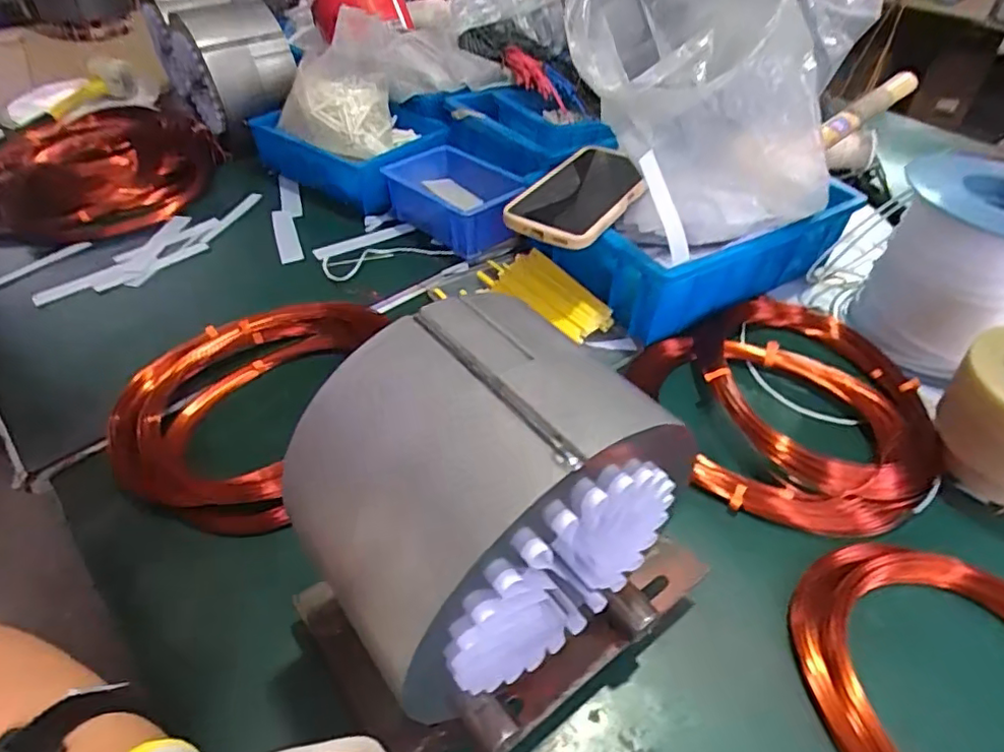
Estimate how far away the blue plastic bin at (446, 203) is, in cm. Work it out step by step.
Opposite edges: (384, 178), (512, 233)
Actual size ≈ 14.7 cm
Size in the image = √((512 - 384)² + (233 - 178)²) = 139 px
Focal length ≈ 600 px
Depth = focal length × actual size / size in the image = 600 × 14.7 / 139 = 63.5 cm
